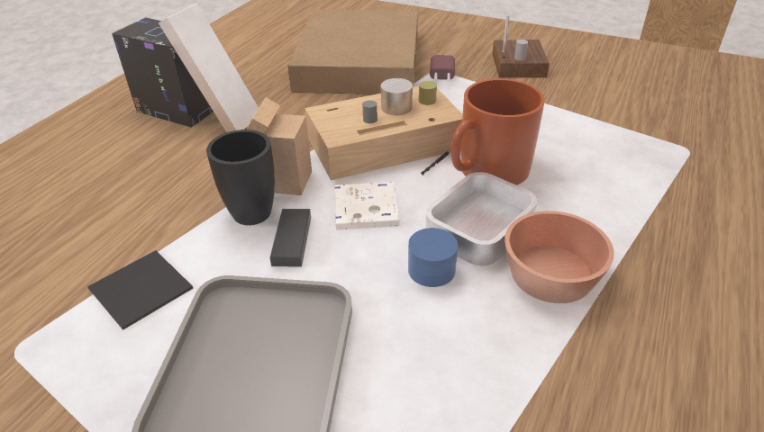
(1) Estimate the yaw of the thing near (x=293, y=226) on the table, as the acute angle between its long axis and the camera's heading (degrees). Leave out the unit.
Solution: 3
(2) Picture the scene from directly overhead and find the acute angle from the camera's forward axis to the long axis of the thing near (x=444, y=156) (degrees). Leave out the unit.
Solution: 39
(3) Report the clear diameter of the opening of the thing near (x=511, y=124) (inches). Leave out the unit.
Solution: 3.2
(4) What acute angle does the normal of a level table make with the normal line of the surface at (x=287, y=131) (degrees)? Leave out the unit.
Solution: 0
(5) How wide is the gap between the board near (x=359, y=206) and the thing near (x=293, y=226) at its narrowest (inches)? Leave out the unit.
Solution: 1.0
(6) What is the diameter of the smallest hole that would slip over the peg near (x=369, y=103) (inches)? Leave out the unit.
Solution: 0.7
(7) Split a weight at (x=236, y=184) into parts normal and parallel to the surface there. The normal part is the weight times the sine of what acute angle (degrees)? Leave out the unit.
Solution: 3
